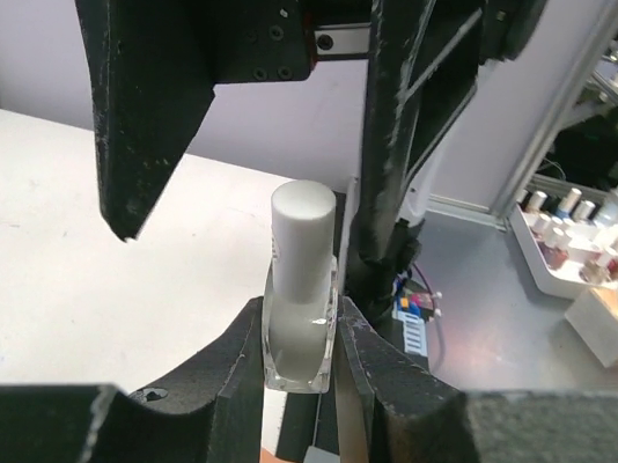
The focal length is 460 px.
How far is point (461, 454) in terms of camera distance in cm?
3.7

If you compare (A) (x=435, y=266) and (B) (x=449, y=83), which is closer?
(B) (x=449, y=83)

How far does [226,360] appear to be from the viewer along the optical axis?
0.092 m

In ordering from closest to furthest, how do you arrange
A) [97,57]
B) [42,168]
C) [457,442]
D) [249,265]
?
[457,442] < [97,57] < [249,265] < [42,168]

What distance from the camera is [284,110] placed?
0.832 m

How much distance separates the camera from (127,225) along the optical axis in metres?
0.127

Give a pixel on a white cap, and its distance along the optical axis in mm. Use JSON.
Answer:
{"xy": [303, 215], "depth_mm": 109}

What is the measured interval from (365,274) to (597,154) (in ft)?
8.713

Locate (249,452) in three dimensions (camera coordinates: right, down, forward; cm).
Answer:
(-1.3, 4.8, 9.6)

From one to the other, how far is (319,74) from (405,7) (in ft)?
2.362

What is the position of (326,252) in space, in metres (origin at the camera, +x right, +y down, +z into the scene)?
(0.005, 0.006, 0.119)

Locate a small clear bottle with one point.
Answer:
(301, 358)

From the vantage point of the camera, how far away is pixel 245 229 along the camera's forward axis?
70.6cm

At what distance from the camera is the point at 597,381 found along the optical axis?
59.9 cm

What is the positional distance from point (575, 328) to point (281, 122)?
0.591m

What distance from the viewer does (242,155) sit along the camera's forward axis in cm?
89.6

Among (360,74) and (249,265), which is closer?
(249,265)

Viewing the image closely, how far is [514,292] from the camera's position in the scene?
2.344 ft

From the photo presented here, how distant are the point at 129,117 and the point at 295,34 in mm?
66
